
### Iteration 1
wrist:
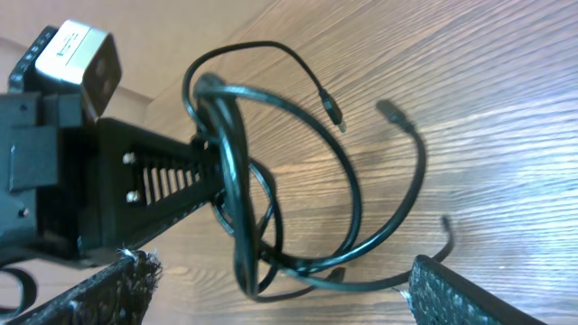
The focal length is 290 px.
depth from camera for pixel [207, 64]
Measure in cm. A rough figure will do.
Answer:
77

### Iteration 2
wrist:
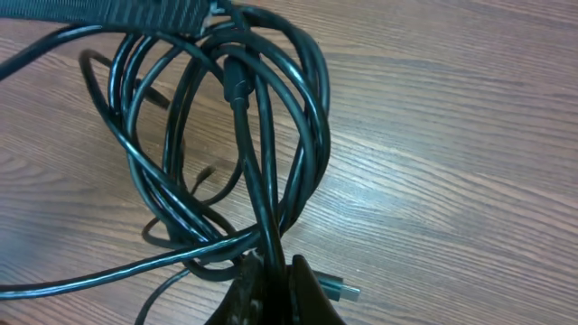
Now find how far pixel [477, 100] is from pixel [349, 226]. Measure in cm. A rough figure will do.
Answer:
21

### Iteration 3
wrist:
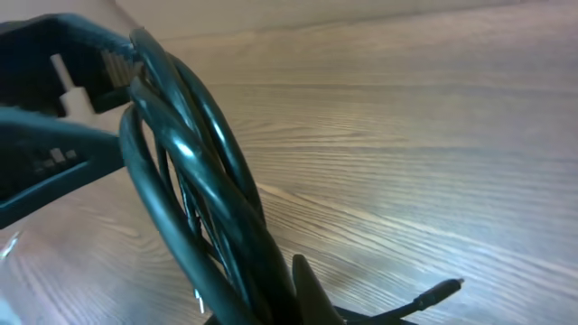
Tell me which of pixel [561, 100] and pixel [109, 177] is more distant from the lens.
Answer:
pixel [109, 177]
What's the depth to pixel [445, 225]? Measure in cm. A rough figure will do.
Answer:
36
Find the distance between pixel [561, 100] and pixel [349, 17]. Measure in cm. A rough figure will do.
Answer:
38

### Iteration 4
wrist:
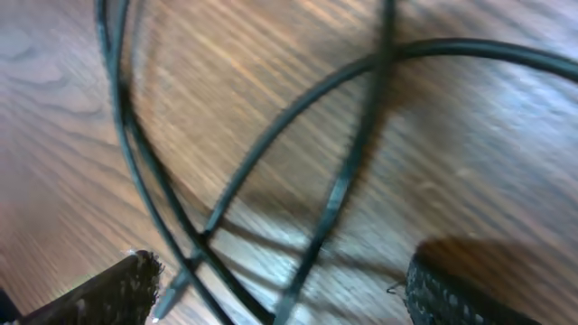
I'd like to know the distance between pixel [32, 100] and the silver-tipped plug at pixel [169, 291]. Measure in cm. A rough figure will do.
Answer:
14

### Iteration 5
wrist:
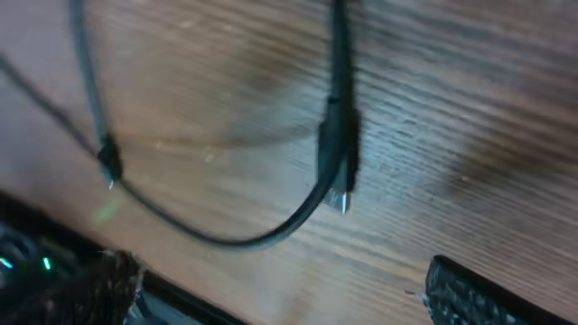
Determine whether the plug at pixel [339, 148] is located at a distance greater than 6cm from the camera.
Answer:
Yes.

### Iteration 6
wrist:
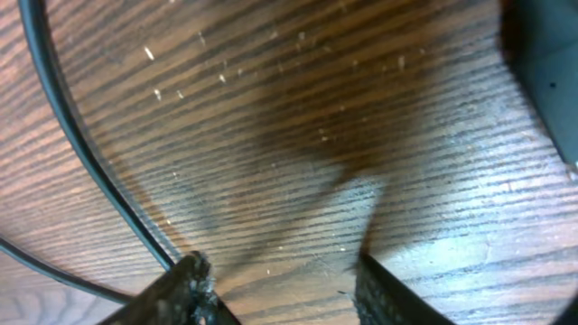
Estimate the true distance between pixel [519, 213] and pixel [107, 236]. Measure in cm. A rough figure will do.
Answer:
15
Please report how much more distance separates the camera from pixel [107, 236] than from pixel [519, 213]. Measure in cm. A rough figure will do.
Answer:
5
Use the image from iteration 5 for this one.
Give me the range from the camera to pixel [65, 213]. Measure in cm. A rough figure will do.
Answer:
30
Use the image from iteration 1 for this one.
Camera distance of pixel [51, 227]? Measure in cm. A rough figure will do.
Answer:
11
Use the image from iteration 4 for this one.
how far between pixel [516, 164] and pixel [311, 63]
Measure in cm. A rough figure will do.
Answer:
7
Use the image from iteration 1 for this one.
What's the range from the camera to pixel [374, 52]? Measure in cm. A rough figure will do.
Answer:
39
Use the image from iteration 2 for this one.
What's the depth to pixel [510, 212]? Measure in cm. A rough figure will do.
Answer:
31
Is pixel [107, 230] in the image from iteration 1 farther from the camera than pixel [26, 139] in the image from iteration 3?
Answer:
Yes.
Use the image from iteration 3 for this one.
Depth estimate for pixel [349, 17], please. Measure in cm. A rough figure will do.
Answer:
59
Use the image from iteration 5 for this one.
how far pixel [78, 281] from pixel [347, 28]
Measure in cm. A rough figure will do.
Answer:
10
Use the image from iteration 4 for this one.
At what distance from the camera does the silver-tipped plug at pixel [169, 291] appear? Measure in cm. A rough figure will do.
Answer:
15
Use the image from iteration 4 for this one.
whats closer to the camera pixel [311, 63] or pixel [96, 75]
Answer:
pixel [311, 63]
